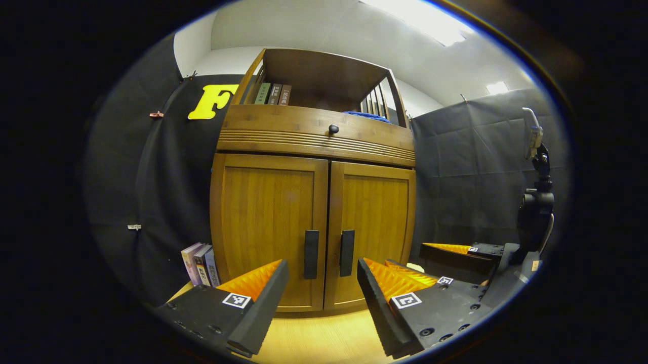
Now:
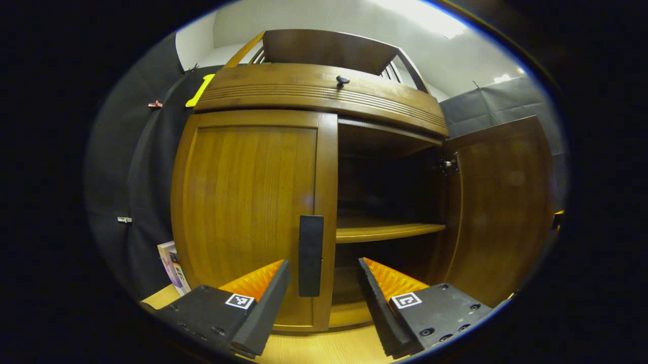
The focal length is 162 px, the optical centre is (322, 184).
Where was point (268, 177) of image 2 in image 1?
[283, 206]
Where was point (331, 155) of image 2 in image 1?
[323, 192]
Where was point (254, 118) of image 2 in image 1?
[270, 163]
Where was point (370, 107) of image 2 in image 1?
[352, 152]
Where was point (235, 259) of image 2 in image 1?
[261, 258]
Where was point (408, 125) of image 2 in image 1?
[381, 162]
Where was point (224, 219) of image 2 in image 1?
[254, 233]
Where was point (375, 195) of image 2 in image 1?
hidden
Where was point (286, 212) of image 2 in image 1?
[295, 227]
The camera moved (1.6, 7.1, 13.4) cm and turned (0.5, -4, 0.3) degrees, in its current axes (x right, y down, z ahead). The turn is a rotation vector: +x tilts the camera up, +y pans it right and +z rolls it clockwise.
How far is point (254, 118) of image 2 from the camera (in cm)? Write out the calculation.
In image 1: (270, 163)
Lens distortion: too large to triangulate
Estimated depth: about 22.6 cm
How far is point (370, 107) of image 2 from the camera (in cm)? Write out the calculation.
In image 1: (352, 152)
Lens distortion: too large to triangulate
Estimated depth: about 25.8 cm
